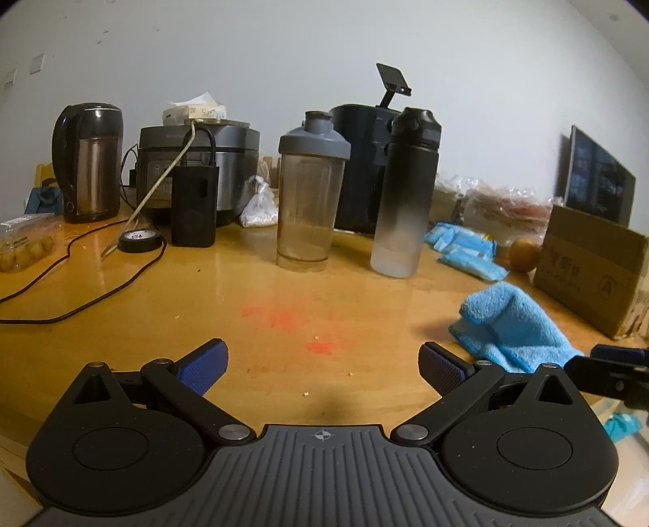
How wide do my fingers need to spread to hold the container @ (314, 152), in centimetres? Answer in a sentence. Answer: The span of the container @ (314, 152) from edge to edge is 7.9 cm.
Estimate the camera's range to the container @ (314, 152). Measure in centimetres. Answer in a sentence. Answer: From the viewpoint of this photo, the container @ (314, 152) is 34.5 cm away.
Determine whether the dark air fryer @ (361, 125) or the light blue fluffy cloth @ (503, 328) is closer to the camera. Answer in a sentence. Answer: Looking at the dark air fryer @ (361, 125) and the light blue fluffy cloth @ (503, 328), the camera sits closer to the light blue fluffy cloth.
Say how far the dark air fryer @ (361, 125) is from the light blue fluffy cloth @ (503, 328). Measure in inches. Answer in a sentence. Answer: A straight line from the dark air fryer @ (361, 125) to the light blue fluffy cloth @ (503, 328) would be 20.5 in long.
